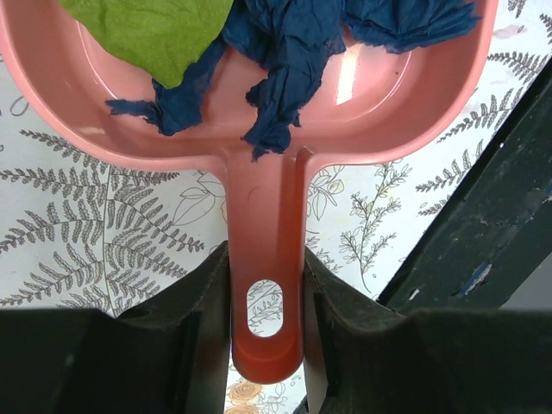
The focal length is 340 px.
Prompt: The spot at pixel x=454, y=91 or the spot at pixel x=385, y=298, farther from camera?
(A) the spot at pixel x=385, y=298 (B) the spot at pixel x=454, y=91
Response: A

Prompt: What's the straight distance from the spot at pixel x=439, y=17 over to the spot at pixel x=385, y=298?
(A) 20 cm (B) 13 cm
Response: A

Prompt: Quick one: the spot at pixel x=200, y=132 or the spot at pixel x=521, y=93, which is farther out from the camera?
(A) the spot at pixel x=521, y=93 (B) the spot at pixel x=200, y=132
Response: A

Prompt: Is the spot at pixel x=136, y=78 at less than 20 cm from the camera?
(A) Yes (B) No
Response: A

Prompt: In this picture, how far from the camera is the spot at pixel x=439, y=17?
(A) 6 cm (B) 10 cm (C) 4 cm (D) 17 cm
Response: B

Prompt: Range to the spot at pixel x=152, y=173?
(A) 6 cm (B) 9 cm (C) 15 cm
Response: C

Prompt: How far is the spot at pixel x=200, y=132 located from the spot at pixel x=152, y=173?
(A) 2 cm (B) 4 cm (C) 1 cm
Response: B

